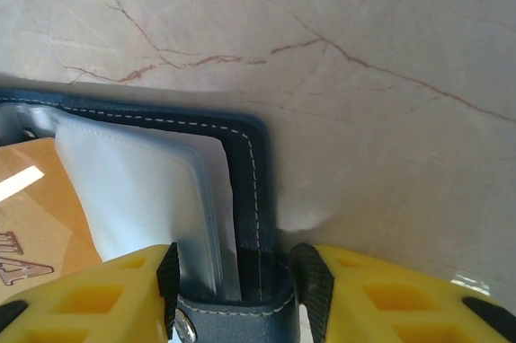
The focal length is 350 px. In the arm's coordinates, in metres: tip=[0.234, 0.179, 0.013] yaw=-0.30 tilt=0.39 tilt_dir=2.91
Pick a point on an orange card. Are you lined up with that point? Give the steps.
Orange card: at (5, 218)
Going straight down, the gripper lands at: (241, 262)
Gap right in the image: about -0.074 m
Gap up in the image: about 0.000 m
Image right, in the arm's axes = (cos(yaw), sin(yaw)) = (cos(-0.30), sin(-0.30)) = (0.955, -0.296)
Image up, in the arm's axes = (-sin(yaw), cos(yaw)) = (0.296, 0.955)
Move = gap right * image right + gap up * image up = -0.074 * (0.955, -0.296) + 0.000 * (0.296, 0.955) = (-0.071, 0.022) m
New position = tip + move = (0.234, 0.179) + (-0.071, 0.022) = (0.163, 0.201) m
Length of the move = sqrt((-0.071)^2 + 0.022^2) = 0.074 m
Lined up (within 0.02 m)? 0.074 >= 0.02, so no
